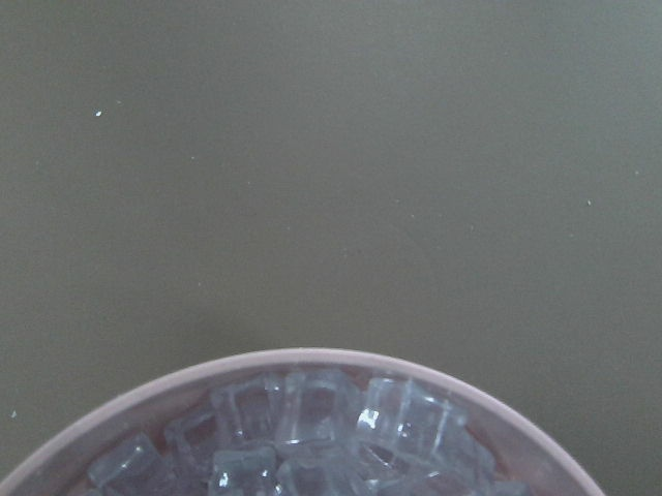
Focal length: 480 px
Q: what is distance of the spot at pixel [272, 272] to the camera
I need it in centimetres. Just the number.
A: 22.0
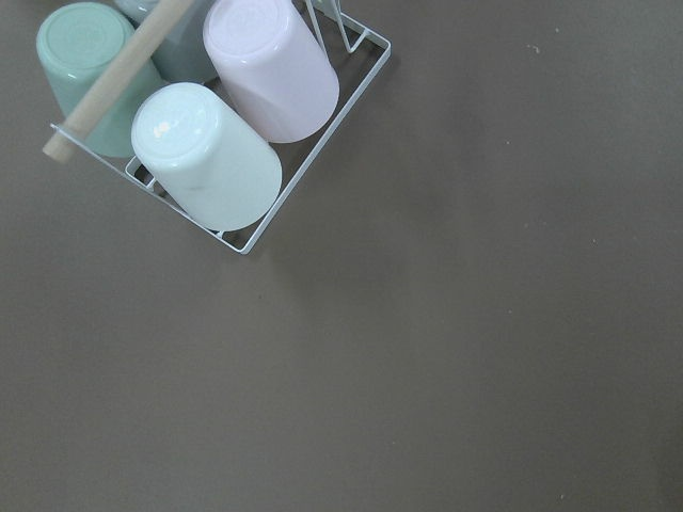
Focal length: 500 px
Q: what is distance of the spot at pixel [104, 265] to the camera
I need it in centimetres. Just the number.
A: 43.6
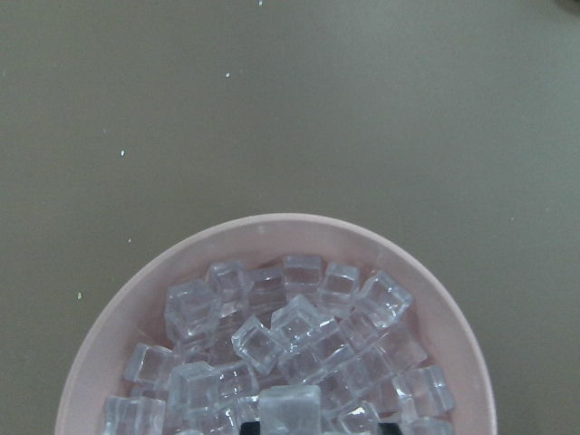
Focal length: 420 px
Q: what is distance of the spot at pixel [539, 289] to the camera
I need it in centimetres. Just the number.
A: 32.0
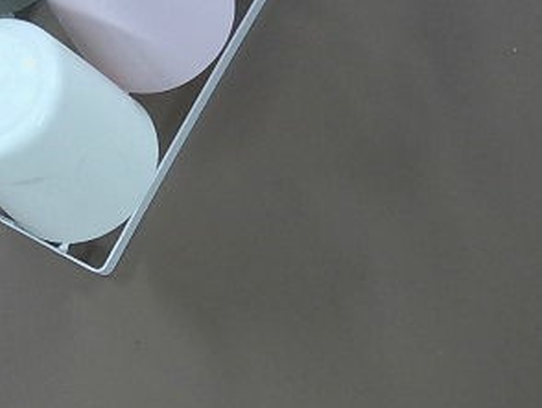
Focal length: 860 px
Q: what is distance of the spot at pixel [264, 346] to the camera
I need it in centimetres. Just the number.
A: 43.7
